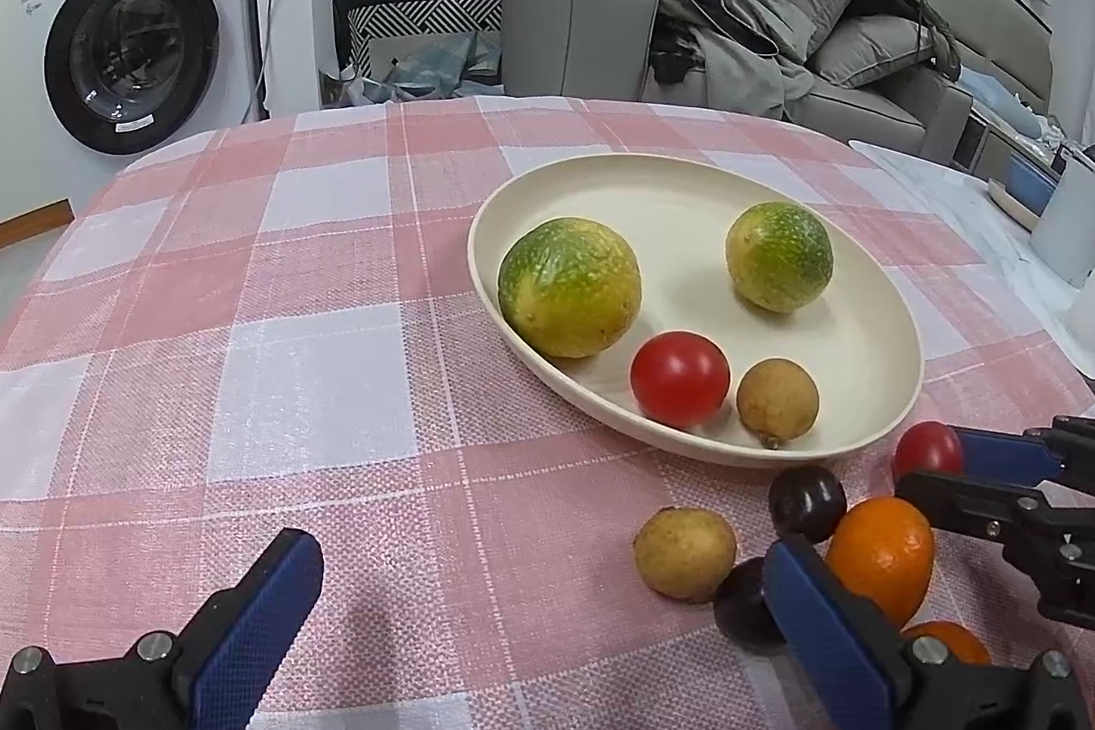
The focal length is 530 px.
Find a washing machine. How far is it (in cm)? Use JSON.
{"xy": [180, 27], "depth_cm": 72.3}
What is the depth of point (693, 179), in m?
0.27
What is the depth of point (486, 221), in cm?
20.9
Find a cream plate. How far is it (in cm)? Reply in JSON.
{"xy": [677, 209], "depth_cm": 26.5}
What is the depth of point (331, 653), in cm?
11.4
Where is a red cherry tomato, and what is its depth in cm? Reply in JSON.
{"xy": [682, 375], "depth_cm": 15.4}
